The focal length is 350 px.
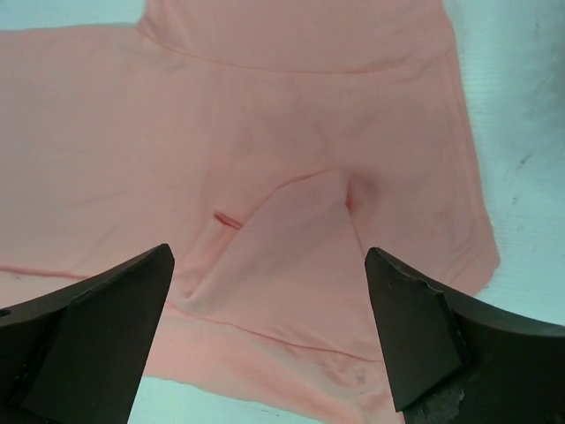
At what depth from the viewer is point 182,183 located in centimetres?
29.5

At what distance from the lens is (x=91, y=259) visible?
0.345m

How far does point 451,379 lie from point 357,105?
0.200 meters

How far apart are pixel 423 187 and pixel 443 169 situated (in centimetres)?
1.8

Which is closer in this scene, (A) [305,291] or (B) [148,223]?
(A) [305,291]

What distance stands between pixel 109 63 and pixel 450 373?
0.322 metres

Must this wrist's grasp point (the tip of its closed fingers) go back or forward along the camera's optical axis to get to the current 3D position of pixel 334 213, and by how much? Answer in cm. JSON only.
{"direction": "forward", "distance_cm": 11.5}

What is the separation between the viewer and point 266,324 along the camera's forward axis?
0.307 meters

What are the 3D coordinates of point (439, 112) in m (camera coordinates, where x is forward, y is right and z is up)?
(0.228, 0.104, 0.070)

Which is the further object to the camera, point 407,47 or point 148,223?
point 148,223

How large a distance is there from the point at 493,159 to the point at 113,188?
0.308m

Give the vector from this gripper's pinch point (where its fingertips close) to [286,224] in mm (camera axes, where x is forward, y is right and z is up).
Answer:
(129, 9, 11)

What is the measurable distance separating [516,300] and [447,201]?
0.088 m

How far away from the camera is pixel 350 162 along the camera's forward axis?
0.827 feet

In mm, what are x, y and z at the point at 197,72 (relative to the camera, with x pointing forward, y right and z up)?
(267, -66, 112)

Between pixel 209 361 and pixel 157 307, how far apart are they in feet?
0.735

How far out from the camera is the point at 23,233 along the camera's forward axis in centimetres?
36.3

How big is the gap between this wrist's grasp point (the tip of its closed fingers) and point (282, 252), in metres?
0.136

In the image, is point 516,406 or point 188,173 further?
point 188,173

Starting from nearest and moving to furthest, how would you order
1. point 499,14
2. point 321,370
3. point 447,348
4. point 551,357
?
point 551,357 < point 447,348 < point 499,14 < point 321,370

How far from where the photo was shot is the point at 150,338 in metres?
0.129

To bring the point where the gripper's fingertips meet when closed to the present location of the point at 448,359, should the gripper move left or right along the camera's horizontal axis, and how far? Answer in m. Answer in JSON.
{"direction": "right", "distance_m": 0.045}

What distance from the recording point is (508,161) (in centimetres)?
22.5

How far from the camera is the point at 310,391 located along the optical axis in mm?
312

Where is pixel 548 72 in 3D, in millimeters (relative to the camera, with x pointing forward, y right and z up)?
(207, 161, 87)

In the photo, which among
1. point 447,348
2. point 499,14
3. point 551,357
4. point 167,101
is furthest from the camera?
point 167,101

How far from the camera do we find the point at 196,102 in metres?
0.273
